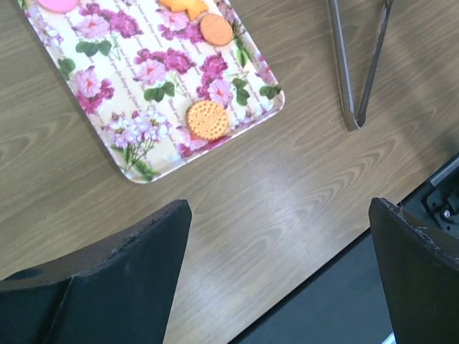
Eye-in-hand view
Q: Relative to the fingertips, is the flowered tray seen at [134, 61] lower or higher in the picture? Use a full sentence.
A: In the picture, the flowered tray seen at [134, 61] appears higher than the fingertips.
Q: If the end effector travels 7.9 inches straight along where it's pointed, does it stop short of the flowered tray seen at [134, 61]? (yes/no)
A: Yes
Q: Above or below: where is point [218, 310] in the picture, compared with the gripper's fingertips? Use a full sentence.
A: In the picture, point [218, 310] is below the gripper's fingertips.
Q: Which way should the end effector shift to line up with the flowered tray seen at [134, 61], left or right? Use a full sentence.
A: To grasp the flowered tray seen at [134, 61], the jaws have to slide left.
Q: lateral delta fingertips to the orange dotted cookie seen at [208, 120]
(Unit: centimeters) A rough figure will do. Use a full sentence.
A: The side offset from the fingertips to the orange dotted cookie seen at [208, 120] works out to 8 centimeters left.
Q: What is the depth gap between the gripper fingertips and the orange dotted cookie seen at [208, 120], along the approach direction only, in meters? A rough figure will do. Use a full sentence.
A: The gripper's remaining advance to be level with the orange dotted cookie seen at [208, 120] is 0.22 meters.
